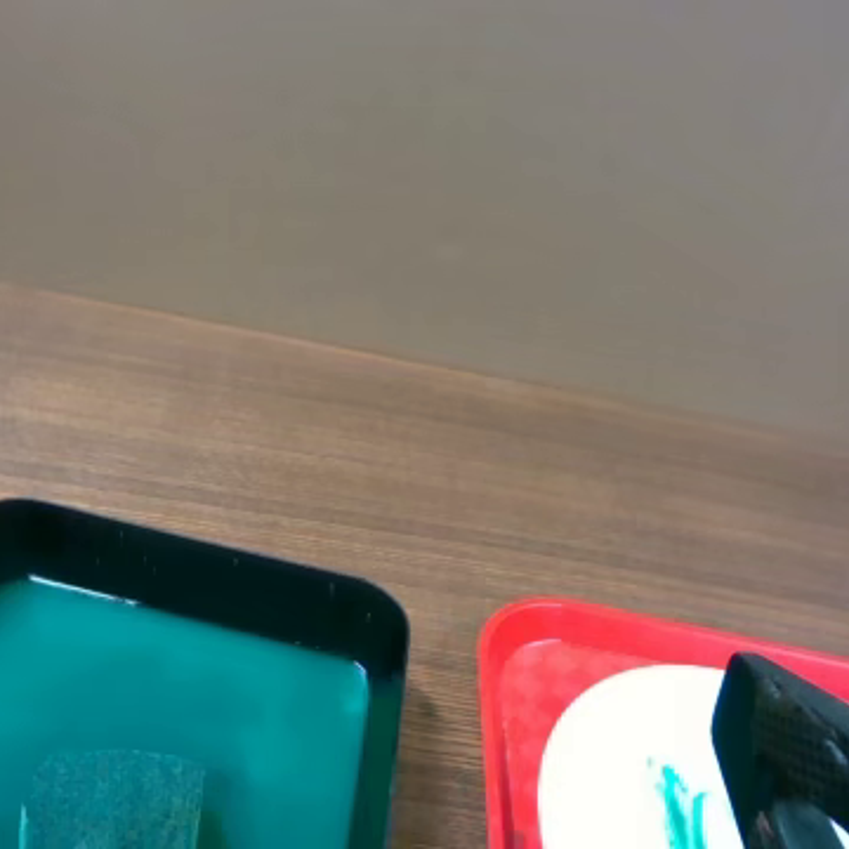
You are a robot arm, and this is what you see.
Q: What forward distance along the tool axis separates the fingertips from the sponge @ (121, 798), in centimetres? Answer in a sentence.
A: The sponge @ (121, 798) lies ahead of the gripper tips, along the gripper axis, by 8.4 centimetres.
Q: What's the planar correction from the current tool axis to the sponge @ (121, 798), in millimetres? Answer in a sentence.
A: To line the gripper up with the sponge @ (121, 798) in its own frame, it should move 64 millimetres left and 127 millimetres down.
